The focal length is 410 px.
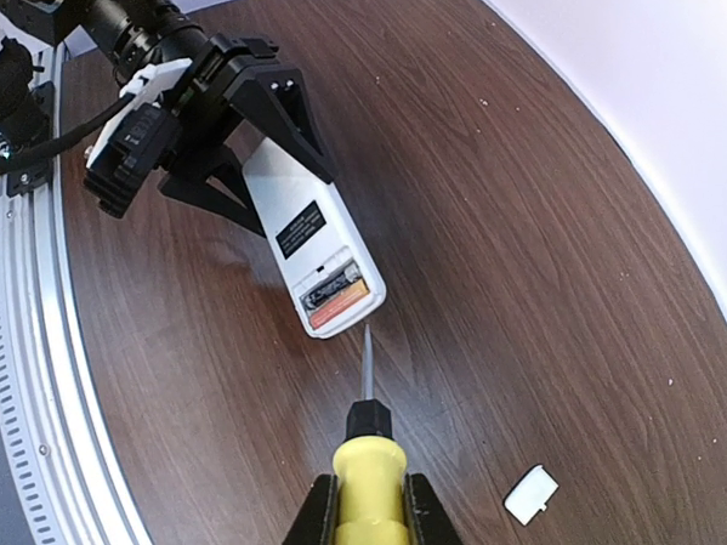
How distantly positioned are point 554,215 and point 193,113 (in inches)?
15.20

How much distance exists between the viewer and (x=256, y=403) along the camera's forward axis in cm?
32.7

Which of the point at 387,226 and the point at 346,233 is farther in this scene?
the point at 387,226

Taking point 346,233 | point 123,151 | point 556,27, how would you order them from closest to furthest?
point 123,151 < point 346,233 < point 556,27

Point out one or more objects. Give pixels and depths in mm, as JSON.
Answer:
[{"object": "screwdriver", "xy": [369, 500], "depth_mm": 77}, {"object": "rail", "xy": [18, 386], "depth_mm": 297}]

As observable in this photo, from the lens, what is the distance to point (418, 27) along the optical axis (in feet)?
1.774

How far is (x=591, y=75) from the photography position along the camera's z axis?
0.510 m

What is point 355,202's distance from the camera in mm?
409

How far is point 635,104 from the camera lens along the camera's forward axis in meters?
0.462

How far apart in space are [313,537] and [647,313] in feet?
1.563

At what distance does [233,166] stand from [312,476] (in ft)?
0.813

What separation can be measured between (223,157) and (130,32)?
108 millimetres

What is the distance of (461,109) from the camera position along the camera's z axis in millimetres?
478

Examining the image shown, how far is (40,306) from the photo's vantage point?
33.2 centimetres

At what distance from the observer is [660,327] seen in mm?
394

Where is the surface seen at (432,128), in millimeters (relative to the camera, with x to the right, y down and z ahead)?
(81, -169, 459)

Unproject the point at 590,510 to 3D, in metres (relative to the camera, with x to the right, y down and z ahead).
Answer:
(0.220, 0.231, 0.312)

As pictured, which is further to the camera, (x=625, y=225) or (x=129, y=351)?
(x=625, y=225)
